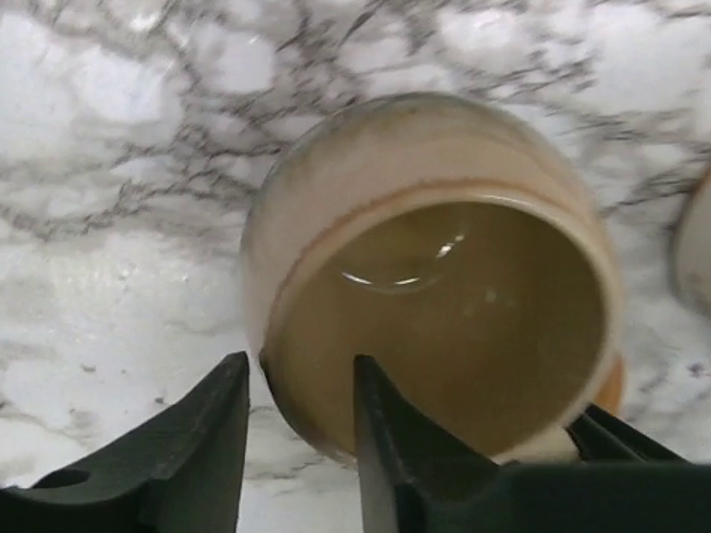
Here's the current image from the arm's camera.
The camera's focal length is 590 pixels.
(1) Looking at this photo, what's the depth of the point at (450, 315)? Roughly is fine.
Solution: About 20 cm
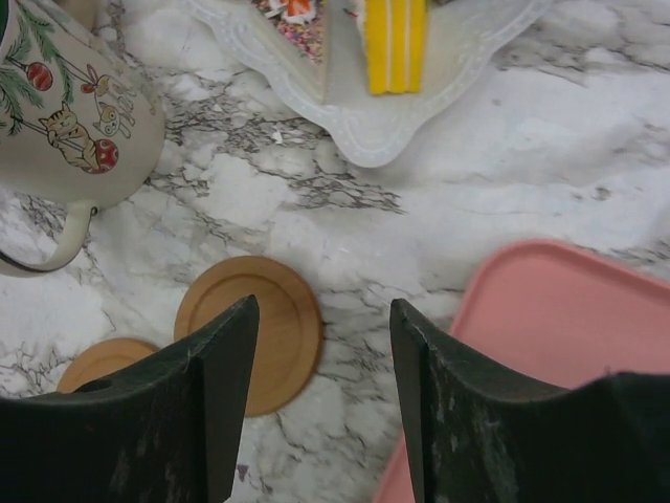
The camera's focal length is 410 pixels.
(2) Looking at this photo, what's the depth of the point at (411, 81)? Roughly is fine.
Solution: About 23 cm
